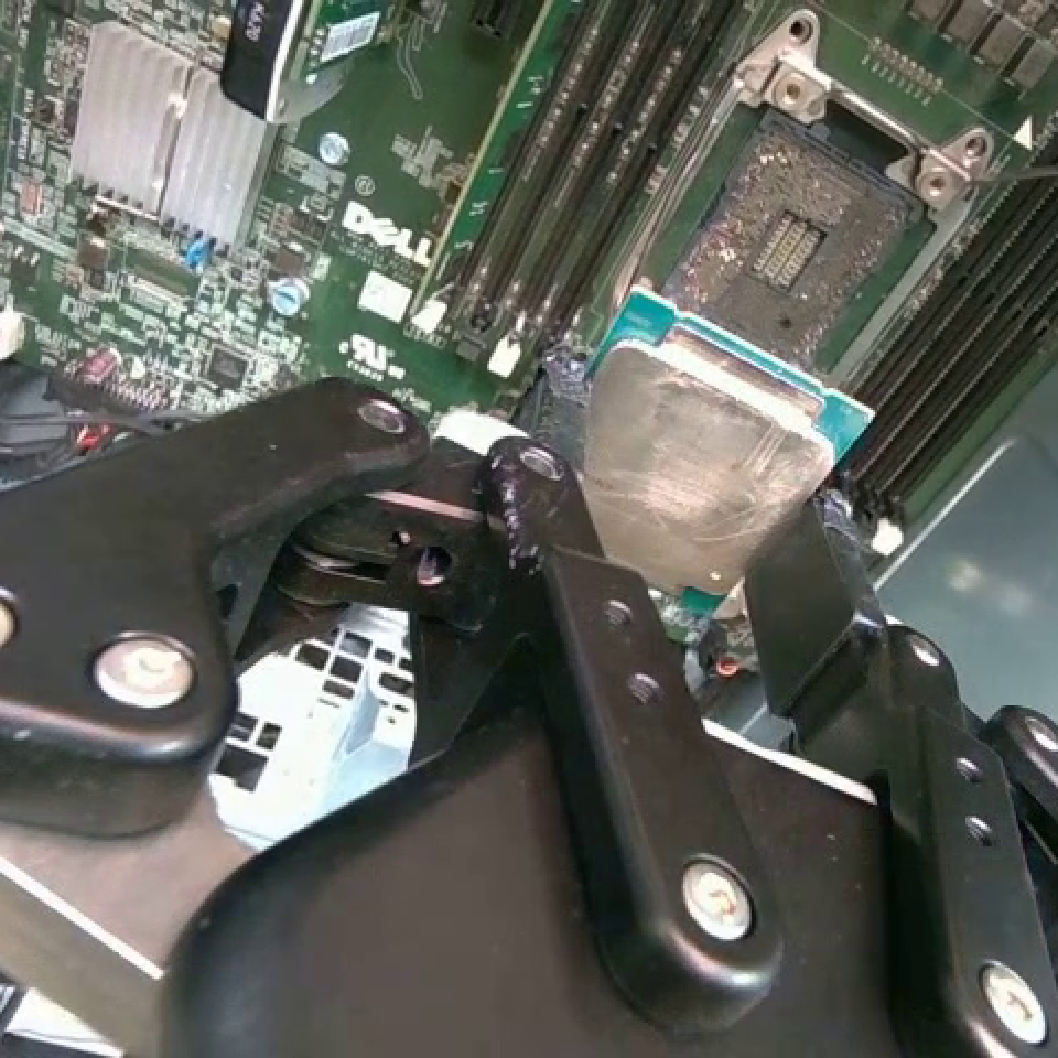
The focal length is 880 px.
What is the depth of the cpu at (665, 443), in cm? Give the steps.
True size ≈ 3.9 cm
Edge pixels: (589, 402), (788, 511)
Apparent size = √((788 − 589)² + (511 − 402)²) = 227 px
Distance = focal length × true size / apparent size = 880 × 3.9 / 227 = 15.1 cm
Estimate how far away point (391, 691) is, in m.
0.326
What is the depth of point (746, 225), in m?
0.239
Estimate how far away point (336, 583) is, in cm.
10.0
